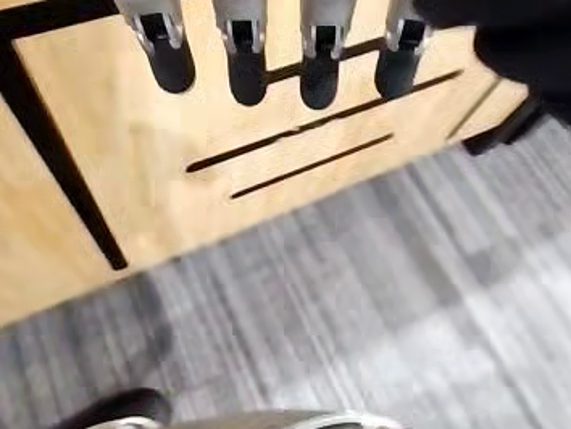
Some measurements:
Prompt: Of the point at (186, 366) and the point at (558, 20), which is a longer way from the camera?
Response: The point at (186, 366).

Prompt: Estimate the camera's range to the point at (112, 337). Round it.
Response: 72 centimetres.

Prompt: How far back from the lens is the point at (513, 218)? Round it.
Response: 90 centimetres.

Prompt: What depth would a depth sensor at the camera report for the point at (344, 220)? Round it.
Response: 85 centimetres.

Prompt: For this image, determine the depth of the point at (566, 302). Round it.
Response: 85 centimetres.

